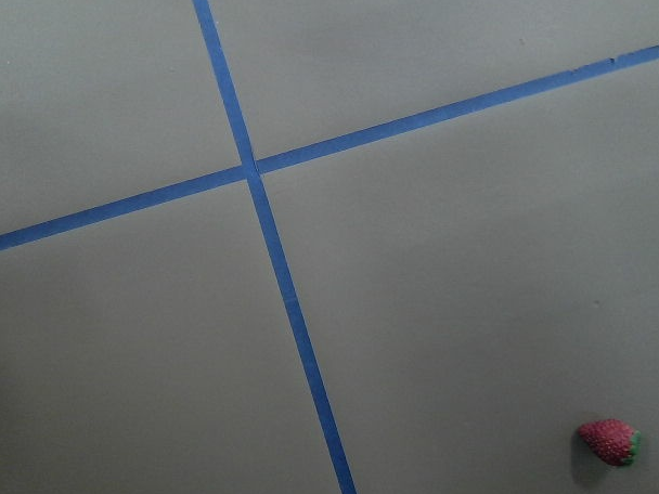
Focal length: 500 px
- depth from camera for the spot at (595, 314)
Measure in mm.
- Somewhere near 357 mm.
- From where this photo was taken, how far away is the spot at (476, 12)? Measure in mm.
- About 351 mm.
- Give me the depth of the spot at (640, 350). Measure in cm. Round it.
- Maybe 36 cm.
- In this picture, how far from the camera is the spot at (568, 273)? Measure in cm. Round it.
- 36 cm.
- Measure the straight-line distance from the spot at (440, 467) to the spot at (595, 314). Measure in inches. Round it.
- That's roughly 6 in.
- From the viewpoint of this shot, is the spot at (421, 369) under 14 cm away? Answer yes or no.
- no
